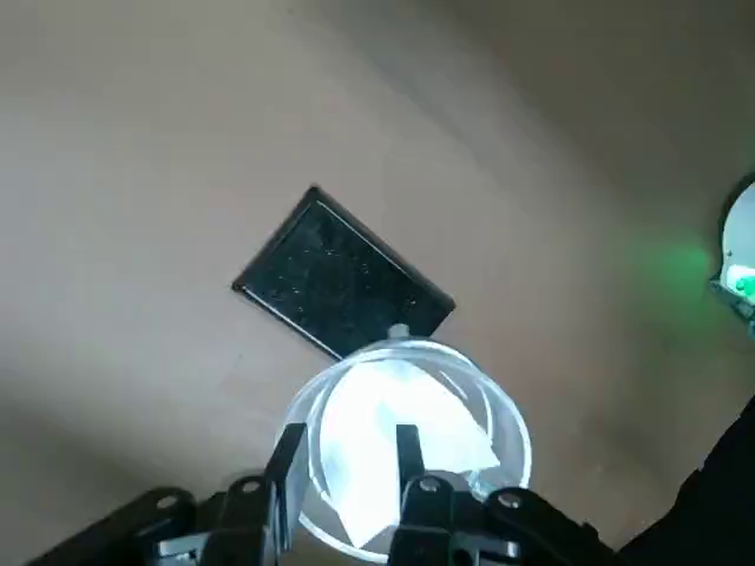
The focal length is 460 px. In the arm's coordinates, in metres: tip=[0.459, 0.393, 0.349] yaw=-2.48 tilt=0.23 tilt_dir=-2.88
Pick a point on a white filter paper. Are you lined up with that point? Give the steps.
White filter paper: at (379, 426)
Going straight down, the gripper lands at: (346, 417)
Gap right in the picture ≈ 0.013 m
Gap up in the picture ≈ -0.003 m
Picture right, in the arm's axes = (cos(yaw), sin(yaw)) = (cos(-2.48), sin(-2.48)) = (-0.789, -0.614)
Picture up, in the arm's axes = (-sin(yaw), cos(yaw)) = (0.614, -0.789)
Move = gap right × picture right + gap up × picture up = 0.013 × (-0.789, -0.614) + (-0.003) × (0.614, -0.789) = (-0.012, -0.006) m
Goal = tip + move = (0.459, 0.393) + (-0.012, -0.006) = (0.447, 0.387) m
Distance to move = √((-0.012)² + (-0.006)²) = 0.013 m
Lined up (within 0.02 m)? 0.013 < 0.02, so yes
